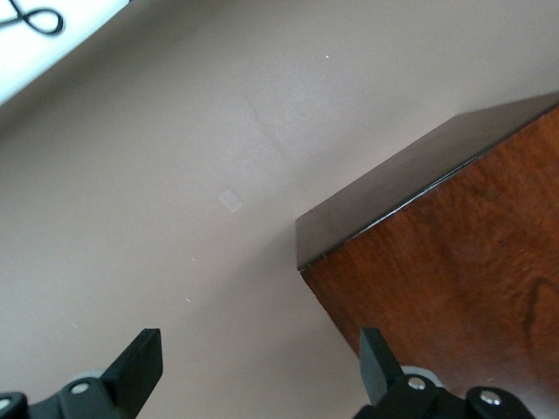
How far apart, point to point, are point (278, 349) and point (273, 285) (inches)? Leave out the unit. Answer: 4.0
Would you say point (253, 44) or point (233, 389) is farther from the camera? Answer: point (233, 389)
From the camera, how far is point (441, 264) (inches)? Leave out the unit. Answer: 10.6
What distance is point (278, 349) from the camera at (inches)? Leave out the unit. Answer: 20.1
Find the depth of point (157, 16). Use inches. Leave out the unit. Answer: 17.2
